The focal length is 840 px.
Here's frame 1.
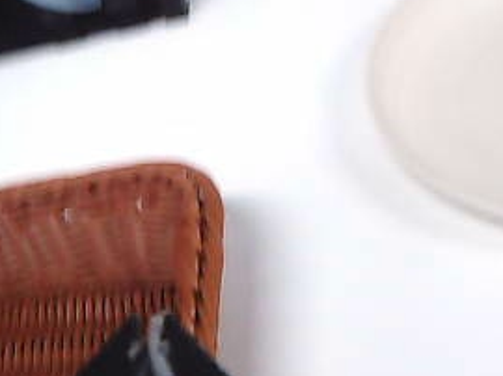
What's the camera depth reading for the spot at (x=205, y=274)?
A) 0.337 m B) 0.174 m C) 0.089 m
A)
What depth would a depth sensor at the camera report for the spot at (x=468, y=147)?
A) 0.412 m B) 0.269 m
A)
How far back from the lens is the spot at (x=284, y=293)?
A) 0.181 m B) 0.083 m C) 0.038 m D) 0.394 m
D)
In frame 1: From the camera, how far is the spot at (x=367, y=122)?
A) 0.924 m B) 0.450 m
B)
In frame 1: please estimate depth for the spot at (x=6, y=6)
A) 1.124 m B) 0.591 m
B)
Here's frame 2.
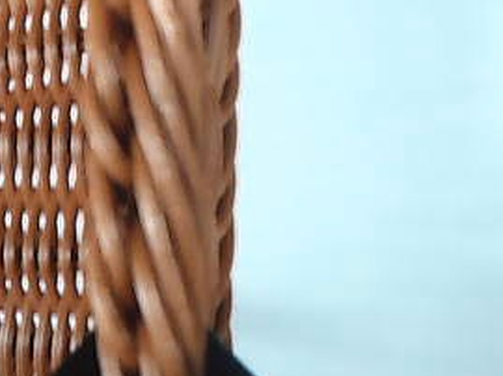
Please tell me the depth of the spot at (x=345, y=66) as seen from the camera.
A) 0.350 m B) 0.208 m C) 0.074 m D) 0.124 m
A)
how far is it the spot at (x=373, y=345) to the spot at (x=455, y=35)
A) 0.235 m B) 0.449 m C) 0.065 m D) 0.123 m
D)
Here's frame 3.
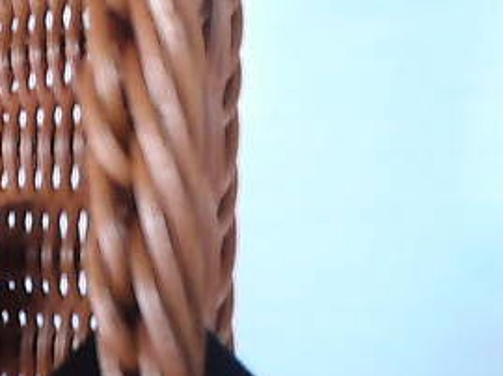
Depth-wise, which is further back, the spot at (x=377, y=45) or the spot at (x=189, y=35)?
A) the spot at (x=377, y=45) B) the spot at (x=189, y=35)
A)
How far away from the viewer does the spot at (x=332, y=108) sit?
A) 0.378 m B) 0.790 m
A)
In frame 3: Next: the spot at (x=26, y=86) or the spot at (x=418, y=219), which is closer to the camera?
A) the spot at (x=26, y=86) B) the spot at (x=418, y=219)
A)
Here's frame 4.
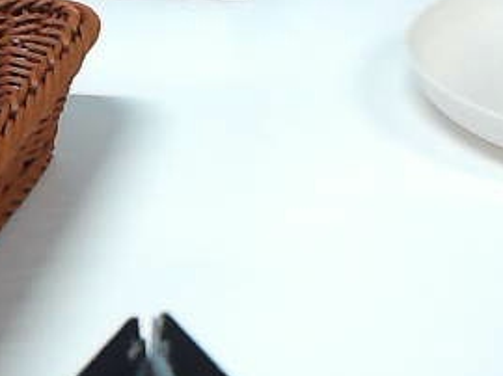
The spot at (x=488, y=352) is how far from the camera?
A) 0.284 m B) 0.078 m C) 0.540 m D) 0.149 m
A)
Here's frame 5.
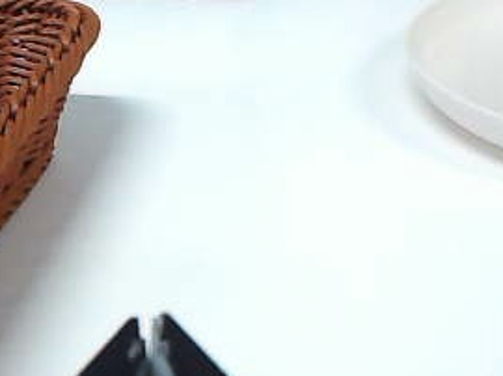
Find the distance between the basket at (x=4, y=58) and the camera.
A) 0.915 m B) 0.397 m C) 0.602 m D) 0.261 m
B)
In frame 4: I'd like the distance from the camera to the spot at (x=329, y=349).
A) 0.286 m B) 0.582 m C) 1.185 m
A)
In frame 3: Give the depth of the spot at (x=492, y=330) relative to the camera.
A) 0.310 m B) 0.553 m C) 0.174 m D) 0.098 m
A)
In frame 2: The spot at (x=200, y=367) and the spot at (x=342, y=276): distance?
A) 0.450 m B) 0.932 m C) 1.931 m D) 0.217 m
D)
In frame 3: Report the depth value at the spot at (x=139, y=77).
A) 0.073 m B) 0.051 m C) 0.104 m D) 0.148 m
C)
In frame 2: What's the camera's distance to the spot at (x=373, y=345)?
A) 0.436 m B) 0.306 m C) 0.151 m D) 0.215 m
B)
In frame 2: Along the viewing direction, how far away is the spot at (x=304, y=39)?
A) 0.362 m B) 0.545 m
A)
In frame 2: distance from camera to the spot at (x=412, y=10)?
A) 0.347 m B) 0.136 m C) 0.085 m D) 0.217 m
A)
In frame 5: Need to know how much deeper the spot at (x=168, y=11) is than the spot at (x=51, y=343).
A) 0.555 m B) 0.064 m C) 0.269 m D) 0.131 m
C)
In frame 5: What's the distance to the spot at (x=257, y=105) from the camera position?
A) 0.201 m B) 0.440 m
B)
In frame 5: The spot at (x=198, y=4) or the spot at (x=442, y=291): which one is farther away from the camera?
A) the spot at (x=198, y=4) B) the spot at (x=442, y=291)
A)
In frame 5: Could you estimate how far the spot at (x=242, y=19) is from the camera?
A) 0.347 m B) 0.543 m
B)
